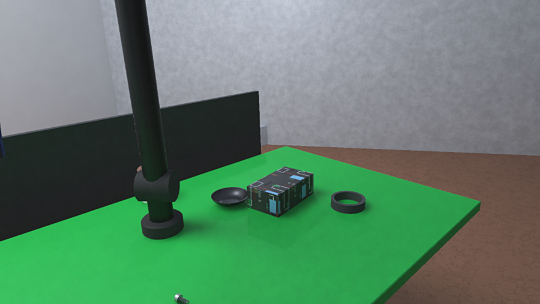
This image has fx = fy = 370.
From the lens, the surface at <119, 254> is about 81.9 cm away.
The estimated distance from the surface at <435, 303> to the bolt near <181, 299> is 138.3 cm.
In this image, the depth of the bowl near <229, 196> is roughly 107.3 cm.
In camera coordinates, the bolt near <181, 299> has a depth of 66.2 cm.
